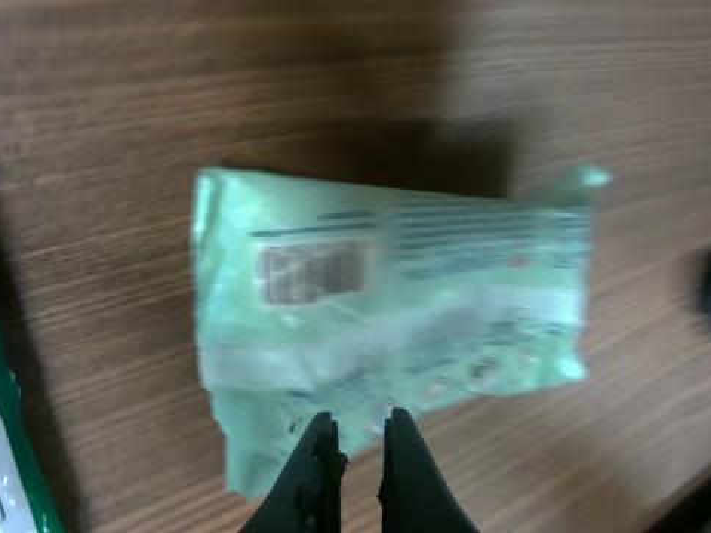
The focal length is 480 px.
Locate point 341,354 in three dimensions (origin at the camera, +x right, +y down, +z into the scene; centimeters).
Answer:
(-0.3, 2.2, 12.0)

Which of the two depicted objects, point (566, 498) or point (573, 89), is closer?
point (573, 89)

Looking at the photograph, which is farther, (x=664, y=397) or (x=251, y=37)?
(x=664, y=397)

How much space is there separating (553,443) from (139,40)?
0.239 meters

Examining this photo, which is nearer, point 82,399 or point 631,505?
point 82,399

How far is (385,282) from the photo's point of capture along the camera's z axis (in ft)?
0.383

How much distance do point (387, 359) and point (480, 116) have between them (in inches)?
3.25

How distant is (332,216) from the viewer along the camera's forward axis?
0.109 m

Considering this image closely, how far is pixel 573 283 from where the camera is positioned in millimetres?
148

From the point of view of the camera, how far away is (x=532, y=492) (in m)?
0.242

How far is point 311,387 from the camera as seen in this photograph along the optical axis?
0.120 meters

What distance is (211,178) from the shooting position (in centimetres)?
11.1

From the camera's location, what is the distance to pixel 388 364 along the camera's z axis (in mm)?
129

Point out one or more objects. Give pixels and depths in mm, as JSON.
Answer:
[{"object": "barcode", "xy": [316, 273], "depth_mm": 111}]

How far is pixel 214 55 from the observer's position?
11.1cm

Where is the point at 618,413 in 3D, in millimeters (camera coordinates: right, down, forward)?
(145, 81, 260)

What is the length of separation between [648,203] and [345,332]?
168 millimetres

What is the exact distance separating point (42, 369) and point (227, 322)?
0.045m
